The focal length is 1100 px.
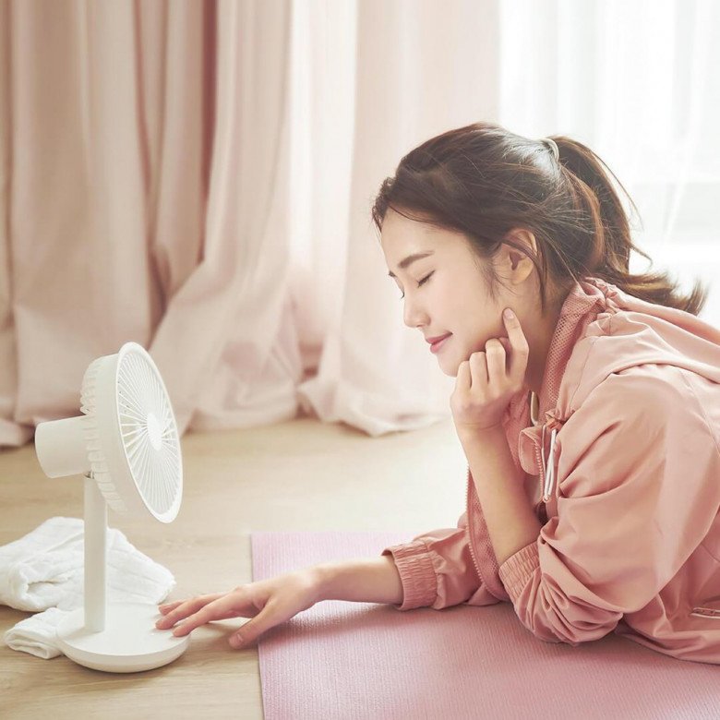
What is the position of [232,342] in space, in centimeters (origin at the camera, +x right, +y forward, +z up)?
(-34, 290, 5)

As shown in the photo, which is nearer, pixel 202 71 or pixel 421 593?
pixel 421 593

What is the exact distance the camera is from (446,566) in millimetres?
1693

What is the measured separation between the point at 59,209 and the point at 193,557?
4.12 ft

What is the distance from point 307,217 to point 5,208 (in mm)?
809

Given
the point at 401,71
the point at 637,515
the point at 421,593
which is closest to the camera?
the point at 637,515

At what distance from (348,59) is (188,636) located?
6.04ft

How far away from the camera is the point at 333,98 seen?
2.96 meters

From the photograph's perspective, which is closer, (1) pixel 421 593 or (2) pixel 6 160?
(1) pixel 421 593

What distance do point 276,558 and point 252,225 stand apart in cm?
119

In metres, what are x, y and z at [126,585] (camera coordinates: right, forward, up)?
(-0.37, 1.74, -0.36)

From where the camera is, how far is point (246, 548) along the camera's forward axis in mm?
1979

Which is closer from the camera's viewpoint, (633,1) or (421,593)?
(421,593)

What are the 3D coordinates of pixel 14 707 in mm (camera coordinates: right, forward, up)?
(-449, 1427, -451)

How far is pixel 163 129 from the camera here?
2848 mm

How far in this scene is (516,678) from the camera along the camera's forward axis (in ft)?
4.77

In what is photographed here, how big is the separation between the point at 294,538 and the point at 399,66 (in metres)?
1.30

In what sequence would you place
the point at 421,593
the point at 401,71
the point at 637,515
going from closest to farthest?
1. the point at 637,515
2. the point at 421,593
3. the point at 401,71

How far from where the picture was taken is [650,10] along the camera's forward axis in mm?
2873

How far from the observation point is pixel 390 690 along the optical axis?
144 centimetres

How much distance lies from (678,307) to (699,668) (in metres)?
0.55

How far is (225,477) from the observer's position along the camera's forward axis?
240cm

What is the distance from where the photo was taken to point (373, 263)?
111 inches
